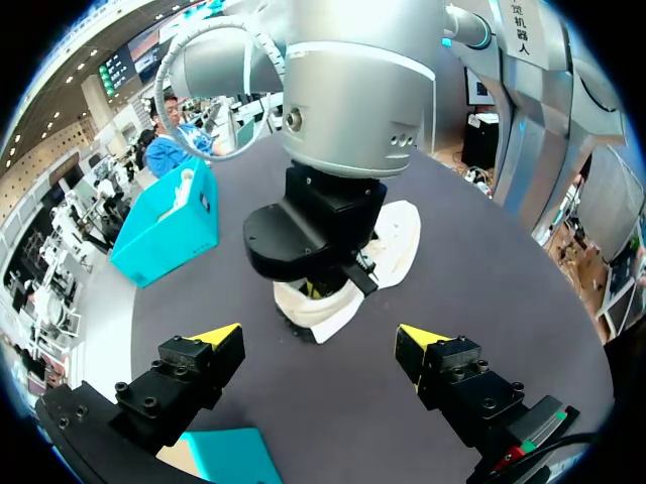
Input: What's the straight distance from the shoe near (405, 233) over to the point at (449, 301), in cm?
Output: 13 cm.
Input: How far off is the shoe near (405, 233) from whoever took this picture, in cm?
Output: 31 cm.
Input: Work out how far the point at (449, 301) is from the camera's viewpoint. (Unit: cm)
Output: 29 cm.
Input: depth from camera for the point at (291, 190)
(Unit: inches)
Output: 7 in.
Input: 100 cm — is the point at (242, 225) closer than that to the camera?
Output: Yep.
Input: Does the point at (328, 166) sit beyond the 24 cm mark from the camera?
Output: Nope.
